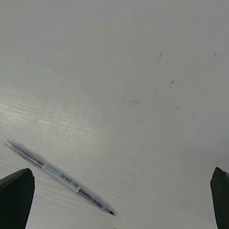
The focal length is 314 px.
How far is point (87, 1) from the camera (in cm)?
38.1
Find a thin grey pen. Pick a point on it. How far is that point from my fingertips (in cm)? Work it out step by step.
Where the fingertips would meet: pixel (120, 177), depth ≈ 14.9 cm
Thin grey pen: pixel (59, 176), depth ≈ 34.1 cm
Ahead = object depth - fingertip depth = 34.1 - 14.9 = 19.2 cm
Right of the fingertips ≈ -7.3 cm
Down from the fingertips ≈ 2.4 cm
Distance = sqrt(ahead^2 + right^2 + down^2) = sqrt(19.2^2 + (-7.3)^2 + 2.4^2) = 20.7 cm
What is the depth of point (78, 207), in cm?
33.7
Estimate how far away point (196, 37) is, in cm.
36.2
